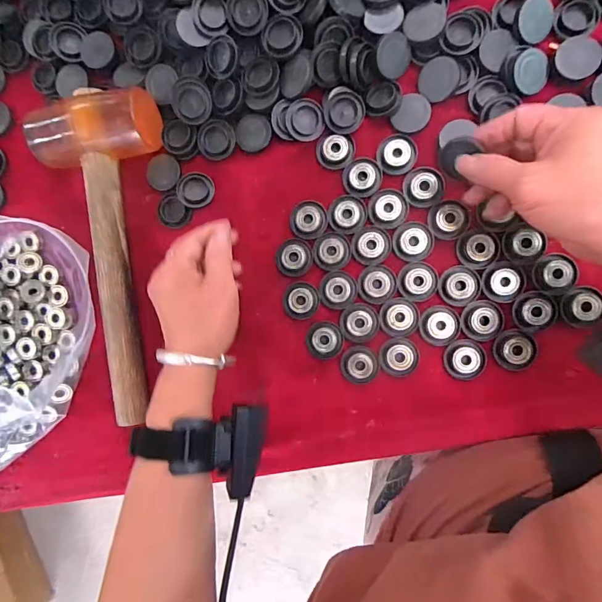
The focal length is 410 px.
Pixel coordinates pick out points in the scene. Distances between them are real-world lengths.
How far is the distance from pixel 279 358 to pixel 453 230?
186mm

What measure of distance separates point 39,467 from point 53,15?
1.470ft

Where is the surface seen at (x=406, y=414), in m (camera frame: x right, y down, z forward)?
(0.093, 0.100, 0.357)

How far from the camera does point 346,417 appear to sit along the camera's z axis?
0.365m

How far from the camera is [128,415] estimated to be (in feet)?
1.210

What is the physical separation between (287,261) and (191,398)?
0.463 ft

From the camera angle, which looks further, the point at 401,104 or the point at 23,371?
the point at 23,371

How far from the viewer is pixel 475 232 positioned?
332mm

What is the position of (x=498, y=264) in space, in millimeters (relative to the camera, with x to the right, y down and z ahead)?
(160, -30, 331)

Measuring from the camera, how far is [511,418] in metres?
0.347

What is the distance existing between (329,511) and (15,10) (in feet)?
3.943

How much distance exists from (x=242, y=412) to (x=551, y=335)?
0.254 meters

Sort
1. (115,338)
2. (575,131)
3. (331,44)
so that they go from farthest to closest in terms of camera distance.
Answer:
(115,338) > (331,44) > (575,131)

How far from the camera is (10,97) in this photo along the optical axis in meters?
0.402

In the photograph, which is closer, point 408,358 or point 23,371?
point 408,358

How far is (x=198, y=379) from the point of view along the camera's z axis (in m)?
0.296

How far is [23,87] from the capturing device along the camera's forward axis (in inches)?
15.88

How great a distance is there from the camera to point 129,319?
1.212 feet

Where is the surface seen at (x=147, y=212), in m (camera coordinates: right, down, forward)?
(-0.145, -0.084, 0.384)

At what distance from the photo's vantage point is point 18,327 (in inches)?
15.67

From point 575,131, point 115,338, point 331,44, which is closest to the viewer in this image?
point 575,131

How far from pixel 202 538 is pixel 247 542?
1074 mm
